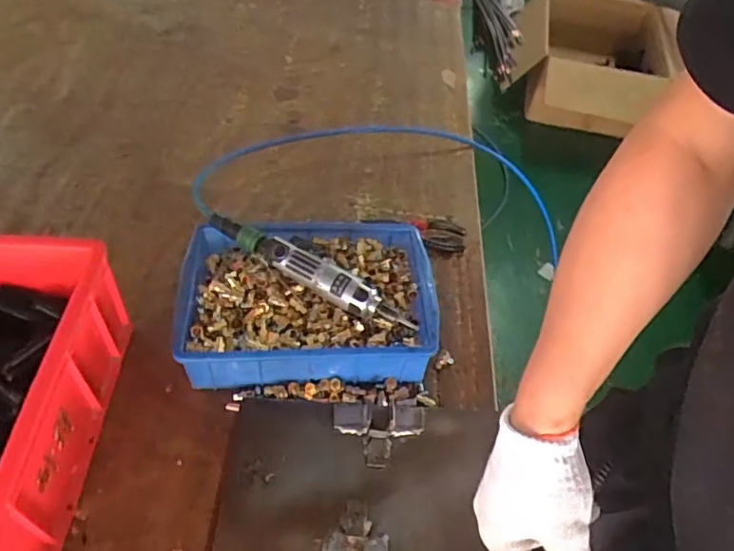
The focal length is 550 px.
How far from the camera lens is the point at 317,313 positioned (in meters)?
0.657

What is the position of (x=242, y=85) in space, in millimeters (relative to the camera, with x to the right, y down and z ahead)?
(-247, -380, 1105)

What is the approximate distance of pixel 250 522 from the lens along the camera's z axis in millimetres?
543

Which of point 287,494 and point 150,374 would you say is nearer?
point 287,494

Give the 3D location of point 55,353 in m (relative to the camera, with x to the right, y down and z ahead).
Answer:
(-0.303, 0.076, 0.539)

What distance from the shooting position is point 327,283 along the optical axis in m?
0.656

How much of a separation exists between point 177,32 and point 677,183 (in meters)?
1.155

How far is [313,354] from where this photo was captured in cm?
59.8

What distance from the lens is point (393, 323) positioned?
64.6 cm

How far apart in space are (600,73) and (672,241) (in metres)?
2.095

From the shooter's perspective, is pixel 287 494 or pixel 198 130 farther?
pixel 198 130

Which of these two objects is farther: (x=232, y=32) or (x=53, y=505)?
(x=232, y=32)

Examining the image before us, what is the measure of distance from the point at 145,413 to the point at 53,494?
0.123m

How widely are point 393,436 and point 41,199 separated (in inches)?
25.21

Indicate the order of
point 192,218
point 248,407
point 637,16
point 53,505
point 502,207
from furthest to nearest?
point 637,16, point 502,207, point 192,218, point 248,407, point 53,505

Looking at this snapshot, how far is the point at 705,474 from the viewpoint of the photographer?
1.089ft

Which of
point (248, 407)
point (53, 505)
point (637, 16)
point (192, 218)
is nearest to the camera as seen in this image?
point (53, 505)

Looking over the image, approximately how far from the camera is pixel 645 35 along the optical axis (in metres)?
2.247

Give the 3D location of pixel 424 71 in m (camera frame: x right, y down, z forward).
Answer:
(0.127, -0.452, 1.226)

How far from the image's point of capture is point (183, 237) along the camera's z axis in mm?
806

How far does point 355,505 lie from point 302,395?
13.8 cm

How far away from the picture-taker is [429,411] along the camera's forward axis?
2.105 ft

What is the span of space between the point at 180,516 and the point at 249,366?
0.164 m
